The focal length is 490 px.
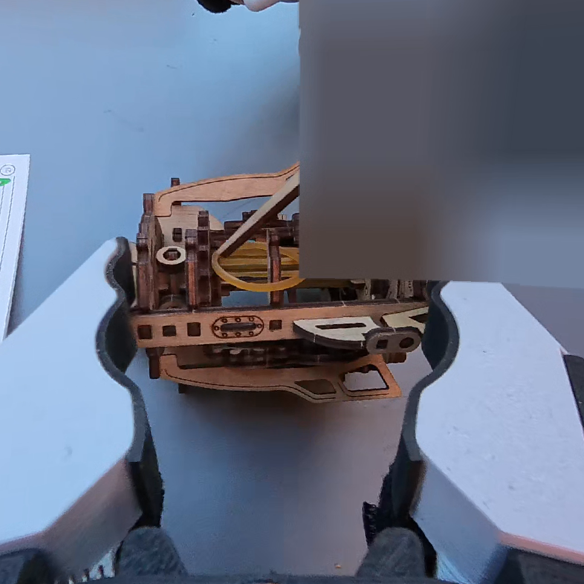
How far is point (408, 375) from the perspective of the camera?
19.7 centimetres

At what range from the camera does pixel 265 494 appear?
16.8 centimetres

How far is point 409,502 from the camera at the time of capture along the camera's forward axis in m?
0.076

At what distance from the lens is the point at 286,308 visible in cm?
13.1

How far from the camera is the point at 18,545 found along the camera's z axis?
0.200 feet

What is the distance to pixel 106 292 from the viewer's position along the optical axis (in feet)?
0.343

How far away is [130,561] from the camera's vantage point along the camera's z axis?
0.192ft

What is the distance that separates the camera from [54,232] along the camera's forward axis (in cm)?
20.6

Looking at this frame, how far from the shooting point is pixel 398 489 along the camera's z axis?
78mm
